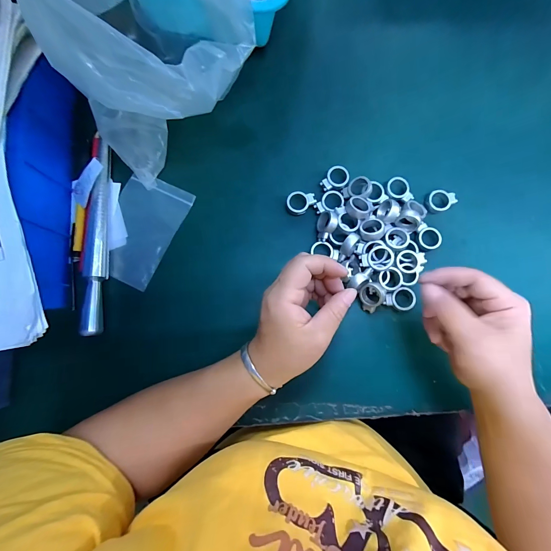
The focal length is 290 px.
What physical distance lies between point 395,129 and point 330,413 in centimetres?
34.5

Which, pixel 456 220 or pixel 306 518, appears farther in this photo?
pixel 456 220

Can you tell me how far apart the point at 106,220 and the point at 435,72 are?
1.473 ft

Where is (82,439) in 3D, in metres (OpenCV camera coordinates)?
(-0.148, 0.126, 0.220)

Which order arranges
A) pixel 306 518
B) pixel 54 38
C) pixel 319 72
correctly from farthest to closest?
pixel 319 72 → pixel 54 38 → pixel 306 518

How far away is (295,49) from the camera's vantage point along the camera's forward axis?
37.6 cm

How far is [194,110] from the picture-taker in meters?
0.255

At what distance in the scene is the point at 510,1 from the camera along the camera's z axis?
383 millimetres

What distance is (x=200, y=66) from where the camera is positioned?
25.4 centimetres

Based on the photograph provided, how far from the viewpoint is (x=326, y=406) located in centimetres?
30.6

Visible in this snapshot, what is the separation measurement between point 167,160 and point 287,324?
23.9 cm

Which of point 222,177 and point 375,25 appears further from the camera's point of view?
point 375,25

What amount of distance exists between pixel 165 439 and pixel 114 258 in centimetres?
20.3

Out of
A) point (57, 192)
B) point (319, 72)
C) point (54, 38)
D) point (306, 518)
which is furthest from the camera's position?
point (319, 72)

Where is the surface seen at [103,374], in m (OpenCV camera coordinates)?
(-0.239, 0.138, 0.401)

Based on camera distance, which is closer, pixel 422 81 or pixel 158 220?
pixel 158 220

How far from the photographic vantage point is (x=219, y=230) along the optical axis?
0.343m

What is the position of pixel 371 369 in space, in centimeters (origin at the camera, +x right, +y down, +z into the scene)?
(10.6, 10.4, 31.4)

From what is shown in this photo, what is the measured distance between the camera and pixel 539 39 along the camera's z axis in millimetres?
379

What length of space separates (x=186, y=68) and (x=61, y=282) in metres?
0.243

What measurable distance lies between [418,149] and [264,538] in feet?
1.327

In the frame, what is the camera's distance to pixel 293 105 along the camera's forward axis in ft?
1.196

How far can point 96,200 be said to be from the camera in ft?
1.052
